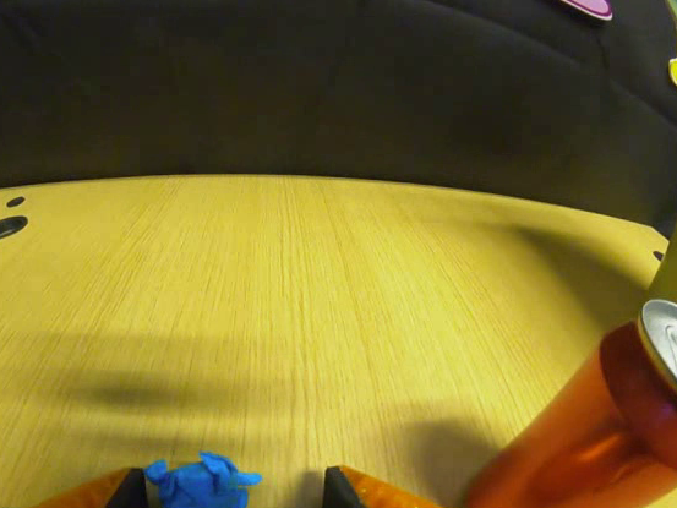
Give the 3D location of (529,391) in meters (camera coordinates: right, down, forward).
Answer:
(0.119, 0.083, 0.201)

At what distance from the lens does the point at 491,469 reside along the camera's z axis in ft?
0.446

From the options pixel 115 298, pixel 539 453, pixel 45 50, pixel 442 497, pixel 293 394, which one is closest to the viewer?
pixel 539 453

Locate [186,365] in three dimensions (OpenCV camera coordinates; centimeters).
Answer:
(-7.6, 6.4, 17.9)

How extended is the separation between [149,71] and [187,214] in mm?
168

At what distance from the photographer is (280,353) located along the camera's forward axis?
200 millimetres

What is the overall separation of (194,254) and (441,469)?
229 millimetres

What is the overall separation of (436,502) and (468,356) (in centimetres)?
10.6

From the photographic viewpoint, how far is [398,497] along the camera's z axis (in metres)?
0.107

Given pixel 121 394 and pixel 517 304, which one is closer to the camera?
pixel 121 394

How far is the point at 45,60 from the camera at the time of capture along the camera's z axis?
0.260 meters

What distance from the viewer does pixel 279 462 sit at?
0.140 m

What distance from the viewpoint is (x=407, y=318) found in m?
0.244

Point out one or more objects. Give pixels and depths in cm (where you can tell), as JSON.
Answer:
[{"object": "orange pop can", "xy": [599, 436]}, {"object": "small blue crumpled paper", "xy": [201, 495], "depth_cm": 11.0}, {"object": "wooden desktop", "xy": [213, 313], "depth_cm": 21.8}]

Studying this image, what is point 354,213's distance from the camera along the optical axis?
377 millimetres

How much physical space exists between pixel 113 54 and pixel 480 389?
418 millimetres

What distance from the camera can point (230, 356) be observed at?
0.624 ft

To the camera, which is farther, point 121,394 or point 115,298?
point 115,298
